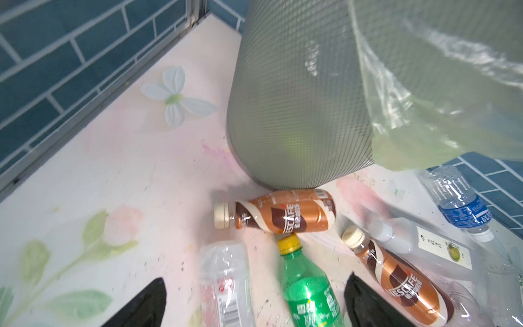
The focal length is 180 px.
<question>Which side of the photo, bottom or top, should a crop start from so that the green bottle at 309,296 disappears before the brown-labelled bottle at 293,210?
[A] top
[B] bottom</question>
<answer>[B]</answer>
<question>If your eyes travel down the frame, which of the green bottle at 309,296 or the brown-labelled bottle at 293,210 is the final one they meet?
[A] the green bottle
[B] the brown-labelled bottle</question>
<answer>[A]</answer>
